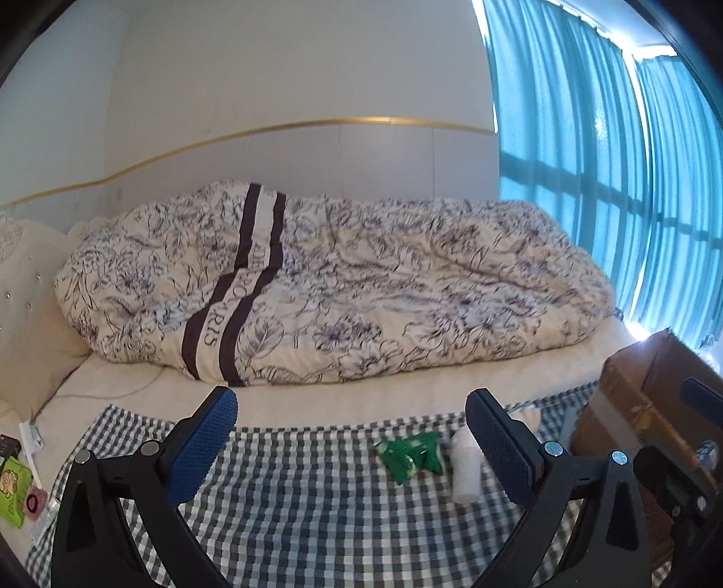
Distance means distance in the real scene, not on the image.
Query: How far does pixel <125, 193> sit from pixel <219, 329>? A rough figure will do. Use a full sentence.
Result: The estimated distance from pixel <125, 193> to pixel <219, 329> is 1270mm.
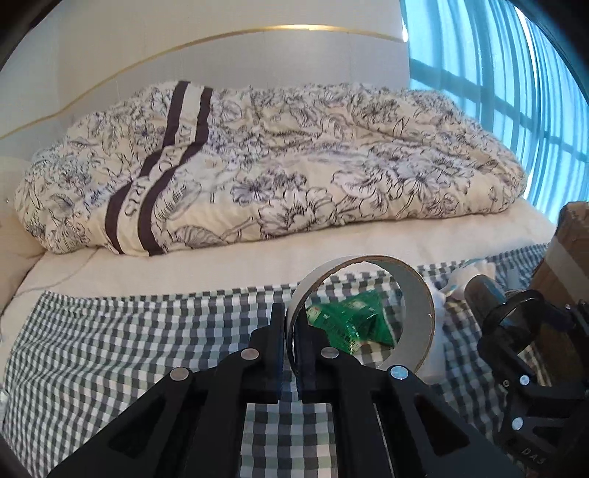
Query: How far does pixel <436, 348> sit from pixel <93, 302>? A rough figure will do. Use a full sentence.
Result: The estimated distance from pixel <436, 348> to pixel <93, 302> is 424mm.
